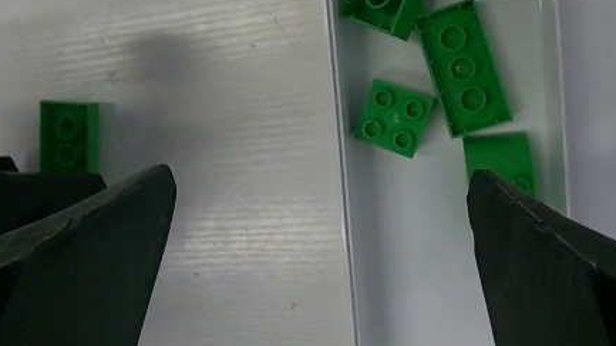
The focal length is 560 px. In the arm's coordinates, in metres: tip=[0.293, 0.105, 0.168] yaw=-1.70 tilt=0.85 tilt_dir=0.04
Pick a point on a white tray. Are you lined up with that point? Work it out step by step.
White tray: pixel (443, 329)
Where the gripper would land, going straight down: (380, 139)
Gap right in the picture ≈ 0.031 m
Gap up in the picture ≈ -0.105 m
Picture right, in the arm's axes = (cos(yaw), sin(yaw)) = (cos(-1.70), sin(-1.70)) = (-0.129, -0.992)
Picture up, in the arm's axes = (-sin(yaw), cos(yaw)) = (0.992, -0.129)
Move = gap right × picture right + gap up × picture up = 0.031 × (-0.129, -0.992) + (-0.105) × (0.992, -0.129) = (-0.108, -0.017) m
Goal = tip + move = (0.293, 0.105) + (-0.108, -0.017) = (0.185, 0.088) m
Distance to move = √((-0.108)² + (-0.017)²) = 0.109 m
Lined up (within 0.02 m)? 0.109 ≥ 0.02, so no
